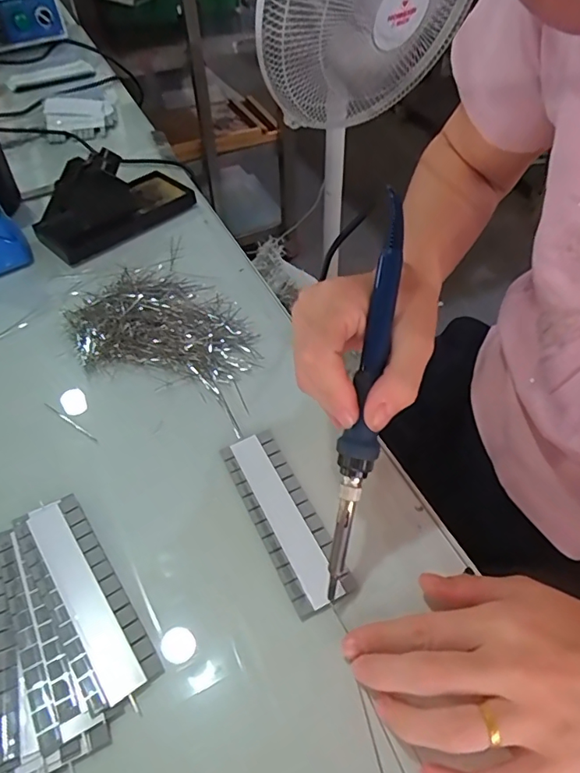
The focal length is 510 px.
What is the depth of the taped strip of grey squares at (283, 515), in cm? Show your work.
Edges: (246, 437), (328, 604)
Physical span ≈ 11.9 cm
Span in pixels = sqrt((328 - 246)^2 + (604 - 437)^2) = 186 px
Depth = focal length * physical span / span in pixels = 510 * 11.9 / 186 = 32.6 cm
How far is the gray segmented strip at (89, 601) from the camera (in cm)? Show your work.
Edges: (31, 511), (130, 698)
Physical span ≈ 12.3 cm
Span in pixels = sqrt((130 - 31)^2 + (698 - 511)^2) = 212 px
Depth = focal length * physical span / span in pixels = 510 * 12.3 / 212 = 29.6 cm
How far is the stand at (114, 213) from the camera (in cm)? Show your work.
Edges: (40, 242), (169, 177)
Physical span ≈ 15.3 cm
Span in pixels = sqrt((169 - 40)^2 + (242 - 177)^2) = 144 px
Depth = focal length * physical span / span in pixels = 510 * 15.3 / 144 = 54.2 cm
